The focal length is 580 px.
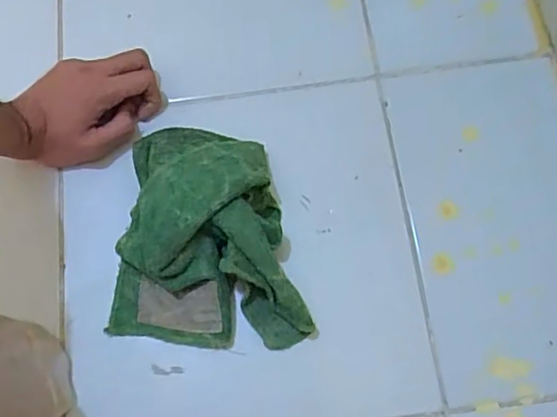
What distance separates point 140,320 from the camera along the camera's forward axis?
1.567ft

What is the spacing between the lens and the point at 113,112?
52.1cm

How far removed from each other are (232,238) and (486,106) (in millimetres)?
262

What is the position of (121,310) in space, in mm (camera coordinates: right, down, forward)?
(-129, 84, 481)

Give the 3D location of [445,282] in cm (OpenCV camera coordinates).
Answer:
(13.7, 6.0, 48.0)

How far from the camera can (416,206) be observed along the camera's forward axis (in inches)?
19.77

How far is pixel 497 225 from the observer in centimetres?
49.6

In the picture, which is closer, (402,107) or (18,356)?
(18,356)

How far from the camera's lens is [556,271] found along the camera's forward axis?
1.591 ft

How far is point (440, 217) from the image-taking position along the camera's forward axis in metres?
0.499

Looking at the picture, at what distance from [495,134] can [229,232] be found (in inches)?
10.08

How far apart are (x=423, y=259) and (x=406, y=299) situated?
3.7cm

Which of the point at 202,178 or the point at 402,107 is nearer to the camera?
the point at 202,178

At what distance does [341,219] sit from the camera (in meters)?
0.503

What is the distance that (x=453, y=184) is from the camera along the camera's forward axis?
51.0 cm

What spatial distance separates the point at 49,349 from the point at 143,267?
0.319 ft

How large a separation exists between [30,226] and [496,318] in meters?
0.416

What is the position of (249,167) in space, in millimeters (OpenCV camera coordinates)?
(-23, -33, 476)

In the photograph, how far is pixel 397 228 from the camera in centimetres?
49.7

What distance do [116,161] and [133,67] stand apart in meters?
0.085

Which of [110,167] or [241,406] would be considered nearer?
[241,406]
